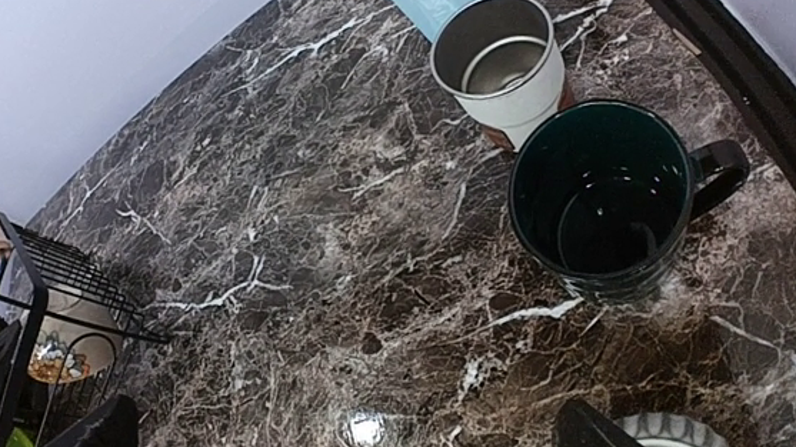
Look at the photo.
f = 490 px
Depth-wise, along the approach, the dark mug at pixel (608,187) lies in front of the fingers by 17.5 cm.
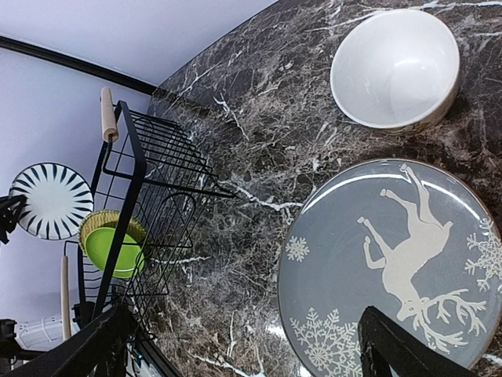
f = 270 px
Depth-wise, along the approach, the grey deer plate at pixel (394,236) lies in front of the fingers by 10.0 cm.
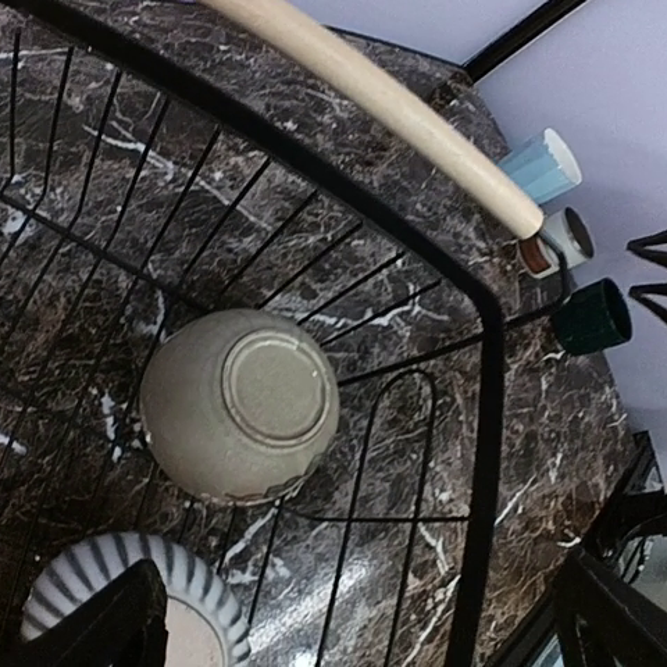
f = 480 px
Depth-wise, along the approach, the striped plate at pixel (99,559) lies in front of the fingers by 4.2 cm.
